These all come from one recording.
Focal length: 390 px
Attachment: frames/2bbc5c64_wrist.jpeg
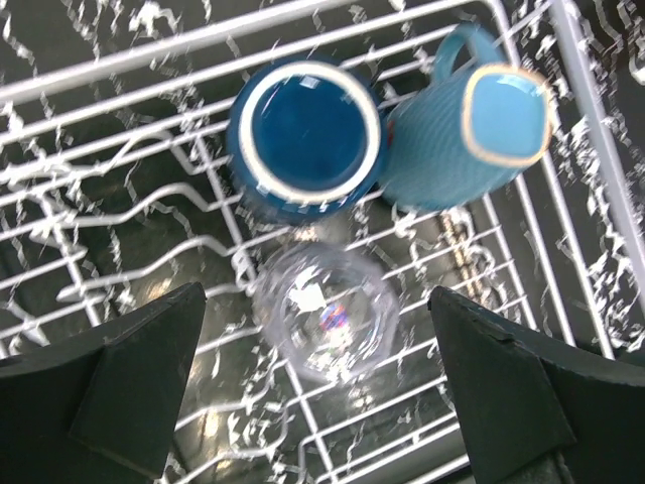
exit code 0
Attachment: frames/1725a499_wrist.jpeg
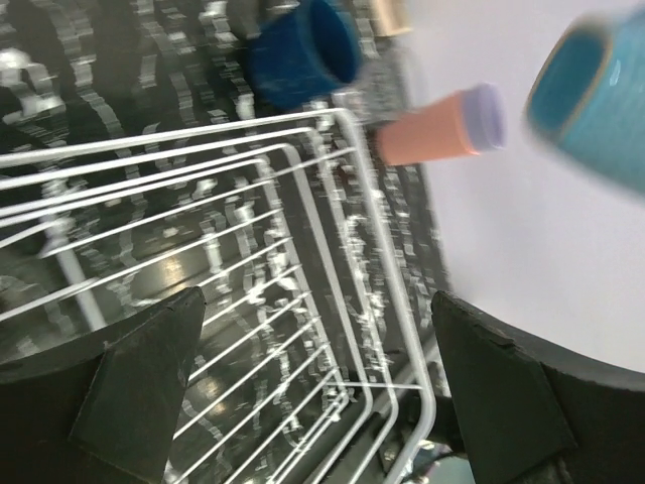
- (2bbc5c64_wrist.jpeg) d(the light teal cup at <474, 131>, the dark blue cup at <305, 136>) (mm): 83
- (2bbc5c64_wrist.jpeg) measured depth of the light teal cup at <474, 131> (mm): 192
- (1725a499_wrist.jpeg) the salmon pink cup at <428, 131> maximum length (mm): 177
